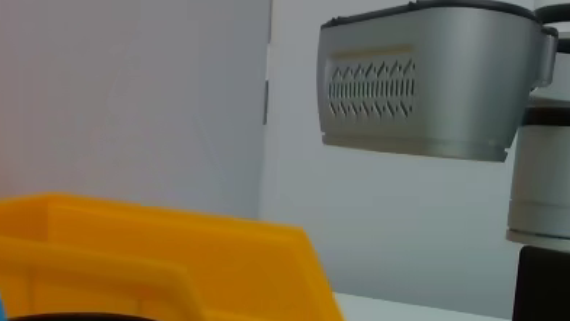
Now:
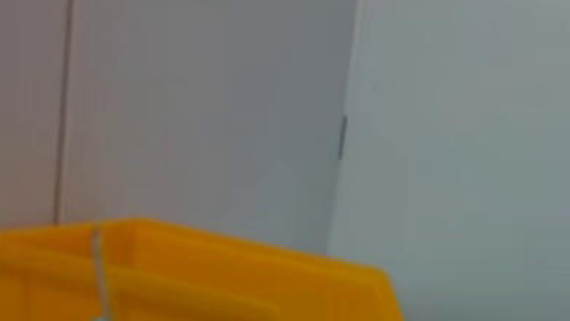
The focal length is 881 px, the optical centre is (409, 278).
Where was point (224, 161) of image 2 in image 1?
[138, 131]
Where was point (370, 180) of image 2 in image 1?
[296, 144]
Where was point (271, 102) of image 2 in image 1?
[185, 68]
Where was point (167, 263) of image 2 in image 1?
[81, 235]
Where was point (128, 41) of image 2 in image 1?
[23, 10]
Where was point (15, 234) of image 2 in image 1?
out of view
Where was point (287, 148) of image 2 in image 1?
[207, 115]
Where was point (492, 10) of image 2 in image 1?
out of view
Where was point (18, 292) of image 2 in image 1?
out of view
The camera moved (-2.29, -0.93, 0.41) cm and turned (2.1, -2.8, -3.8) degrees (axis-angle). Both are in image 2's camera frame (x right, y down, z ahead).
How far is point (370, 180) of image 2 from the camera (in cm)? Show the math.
Same point in image 1: (296, 144)
Lens distortion: small
Without the rotation = (296, 144) rotated by (-2.1, 2.8, 3.8) degrees = (348, 172)
Shift in x = 348 - 370 = -22 px
Pixels from centre = 348 - 409 = -61 px
Depth = (focal length × move right - pixels from centre × move ahead) / shift = (881 × (-2.29) - (-61) × 0.41) / (-22) = (-2017.49 - (-25.01)) / (-22) = -1992.48 / (-22) = 90.6 cm
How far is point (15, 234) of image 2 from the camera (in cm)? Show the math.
Same point in image 1: out of view, so can't triangulate
Depth ≈ 48.9 cm
